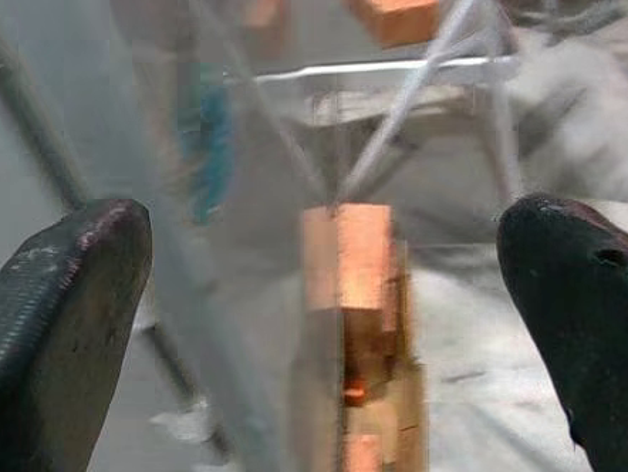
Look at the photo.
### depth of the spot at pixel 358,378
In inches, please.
36.0in

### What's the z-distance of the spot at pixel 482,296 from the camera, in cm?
102.1cm

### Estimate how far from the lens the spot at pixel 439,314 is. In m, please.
1.007m

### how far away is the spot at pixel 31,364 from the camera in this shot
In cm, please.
6.1cm

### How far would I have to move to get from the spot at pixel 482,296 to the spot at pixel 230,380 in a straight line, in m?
0.782m

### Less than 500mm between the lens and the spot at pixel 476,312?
No

